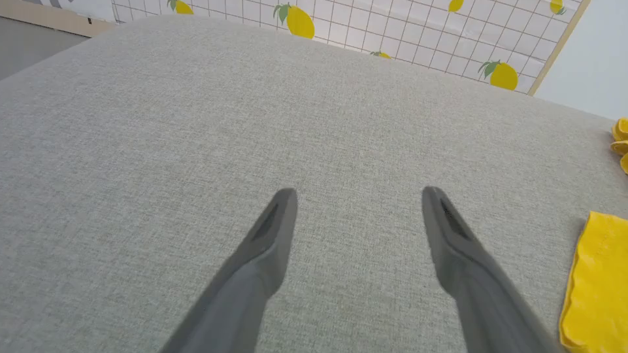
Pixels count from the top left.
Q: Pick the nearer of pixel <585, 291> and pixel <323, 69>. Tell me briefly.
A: Closer: pixel <585, 291>
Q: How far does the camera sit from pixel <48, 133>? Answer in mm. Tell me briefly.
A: It's 219 mm away.
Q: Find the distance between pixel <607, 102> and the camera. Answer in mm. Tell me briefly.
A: About 897 mm.
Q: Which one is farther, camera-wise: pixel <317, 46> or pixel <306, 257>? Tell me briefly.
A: The farther one is pixel <317, 46>.
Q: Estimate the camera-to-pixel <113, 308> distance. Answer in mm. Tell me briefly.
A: I'd estimate 146 mm.
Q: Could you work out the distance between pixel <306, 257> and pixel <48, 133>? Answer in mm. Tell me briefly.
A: It comes to 191 mm.
